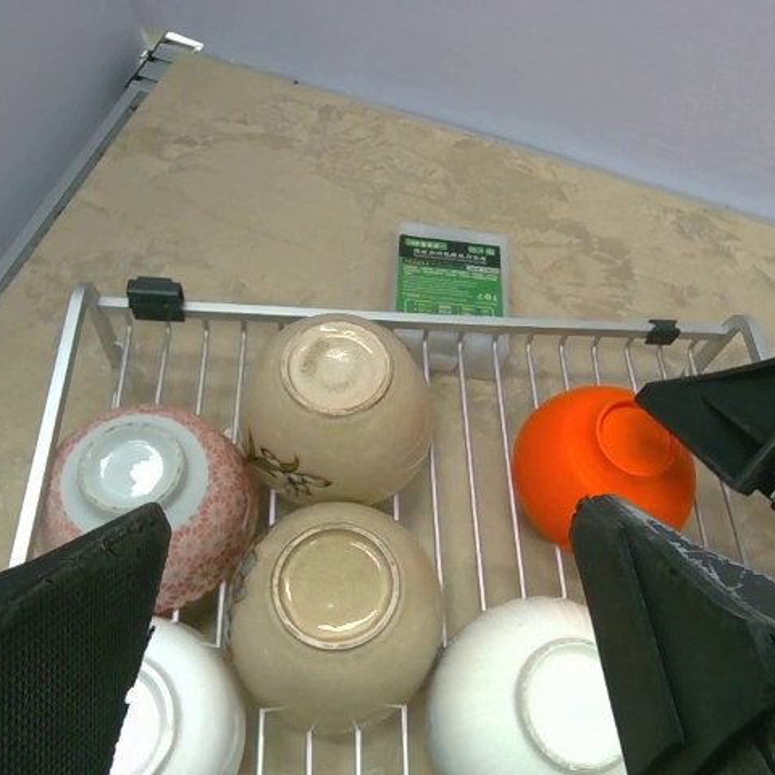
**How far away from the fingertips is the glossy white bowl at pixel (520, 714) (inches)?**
7.6 in

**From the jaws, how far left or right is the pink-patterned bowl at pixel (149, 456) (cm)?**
left by 12.3 cm

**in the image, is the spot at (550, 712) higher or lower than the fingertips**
lower

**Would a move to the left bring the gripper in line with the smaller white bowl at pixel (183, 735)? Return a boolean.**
true

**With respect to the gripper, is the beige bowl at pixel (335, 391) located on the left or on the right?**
left

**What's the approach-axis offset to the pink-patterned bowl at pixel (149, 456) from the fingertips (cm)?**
12.3 cm

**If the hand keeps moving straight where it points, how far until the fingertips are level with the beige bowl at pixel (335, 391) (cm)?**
16.3 cm

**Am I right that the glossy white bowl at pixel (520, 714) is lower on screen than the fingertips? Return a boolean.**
true

